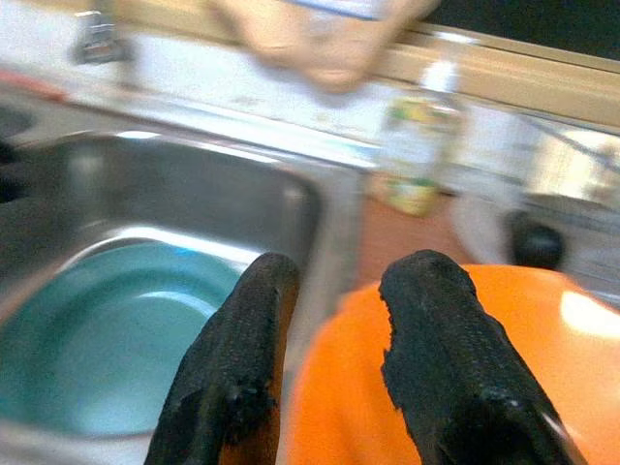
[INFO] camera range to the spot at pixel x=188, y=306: 41 centimeters
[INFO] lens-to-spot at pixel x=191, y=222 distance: 54 centimeters
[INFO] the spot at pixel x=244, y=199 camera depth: 51 centimeters
